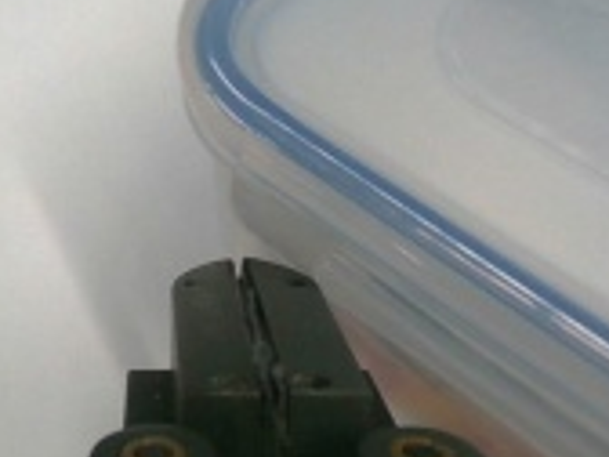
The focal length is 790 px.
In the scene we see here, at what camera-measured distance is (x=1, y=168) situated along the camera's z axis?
166 mm

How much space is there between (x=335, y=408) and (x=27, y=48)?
0.135 metres

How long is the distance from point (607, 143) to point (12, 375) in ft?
0.446

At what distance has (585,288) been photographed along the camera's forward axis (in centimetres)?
16.8

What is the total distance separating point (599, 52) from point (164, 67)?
0.327ft

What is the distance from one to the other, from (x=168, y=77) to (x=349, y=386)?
0.379ft

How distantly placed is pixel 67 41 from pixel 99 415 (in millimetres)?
90

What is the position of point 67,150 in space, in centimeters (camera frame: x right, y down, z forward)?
(-5.2, -1.7, 17.0)

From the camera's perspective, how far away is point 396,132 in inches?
7.12

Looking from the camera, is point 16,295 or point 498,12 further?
point 498,12

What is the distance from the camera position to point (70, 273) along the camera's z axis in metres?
0.157

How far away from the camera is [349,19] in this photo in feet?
0.634

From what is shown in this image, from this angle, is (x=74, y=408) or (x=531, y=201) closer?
(x=74, y=408)

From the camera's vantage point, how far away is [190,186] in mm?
169

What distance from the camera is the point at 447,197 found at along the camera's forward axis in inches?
6.89

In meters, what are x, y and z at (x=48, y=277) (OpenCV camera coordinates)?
(-0.053, 0.010, 0.156)

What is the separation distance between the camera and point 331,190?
0.173 m

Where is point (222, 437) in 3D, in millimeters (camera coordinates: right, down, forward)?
(-8, 21, 80)

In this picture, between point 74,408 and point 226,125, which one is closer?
point 74,408

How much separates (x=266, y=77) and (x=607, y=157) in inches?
2.98

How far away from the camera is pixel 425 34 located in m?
0.194
